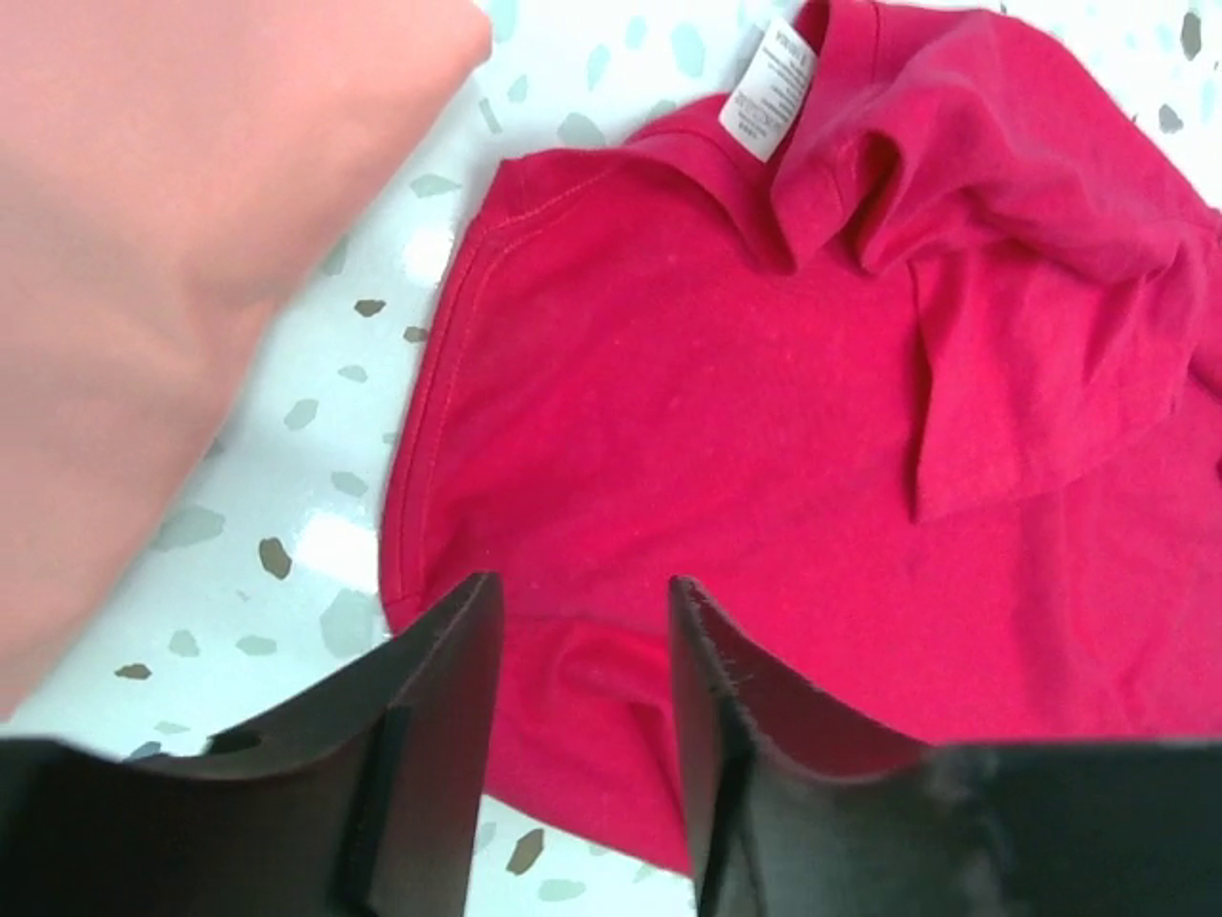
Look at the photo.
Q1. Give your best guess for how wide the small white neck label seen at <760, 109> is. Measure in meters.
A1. 0.02 m

